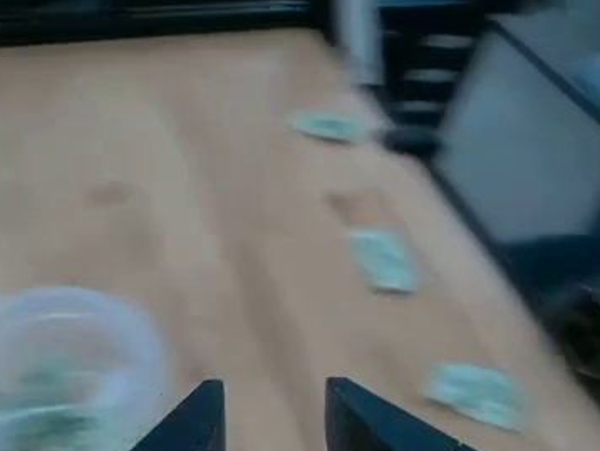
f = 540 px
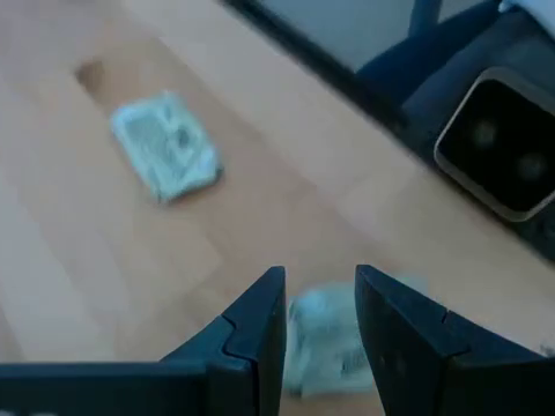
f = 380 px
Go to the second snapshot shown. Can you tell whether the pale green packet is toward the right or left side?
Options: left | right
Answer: left
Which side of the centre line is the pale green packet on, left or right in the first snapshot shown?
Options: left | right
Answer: right
